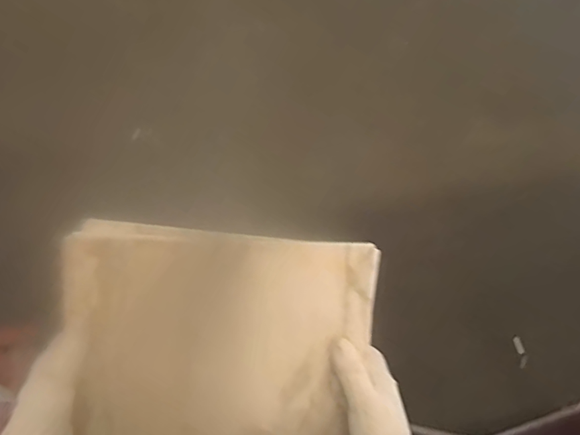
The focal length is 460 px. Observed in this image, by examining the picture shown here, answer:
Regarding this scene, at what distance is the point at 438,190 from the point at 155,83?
1.721m

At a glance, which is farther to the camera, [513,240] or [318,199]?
[318,199]

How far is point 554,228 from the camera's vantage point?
2.317 metres

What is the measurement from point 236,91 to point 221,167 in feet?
1.546

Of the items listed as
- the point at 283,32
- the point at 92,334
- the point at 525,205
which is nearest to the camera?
the point at 92,334

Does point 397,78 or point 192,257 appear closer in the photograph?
point 192,257

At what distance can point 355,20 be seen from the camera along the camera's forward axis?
272.3cm

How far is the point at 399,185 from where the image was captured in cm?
282.5

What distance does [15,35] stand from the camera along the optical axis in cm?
200.7

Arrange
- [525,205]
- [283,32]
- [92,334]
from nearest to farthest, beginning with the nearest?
[92,334] < [525,205] < [283,32]

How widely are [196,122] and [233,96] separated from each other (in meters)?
0.288

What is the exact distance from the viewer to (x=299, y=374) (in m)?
0.465

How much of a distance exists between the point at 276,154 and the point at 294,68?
531 mm

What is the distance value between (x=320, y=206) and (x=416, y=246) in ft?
2.059

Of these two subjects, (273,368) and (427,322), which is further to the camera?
(427,322)

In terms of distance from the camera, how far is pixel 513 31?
8.316 ft

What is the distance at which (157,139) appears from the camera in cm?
274.8

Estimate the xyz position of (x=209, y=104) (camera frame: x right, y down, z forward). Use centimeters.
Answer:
(-49.6, -68.2, 275.6)

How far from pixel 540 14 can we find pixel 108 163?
2398mm

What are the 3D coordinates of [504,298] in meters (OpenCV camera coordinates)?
(1.006, 0.389, 2.290)

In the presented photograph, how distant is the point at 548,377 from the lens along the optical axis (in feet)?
6.142

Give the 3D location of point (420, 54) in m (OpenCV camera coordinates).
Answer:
(0.721, -0.921, 2.715)

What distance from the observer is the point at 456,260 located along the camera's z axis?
8.387 ft
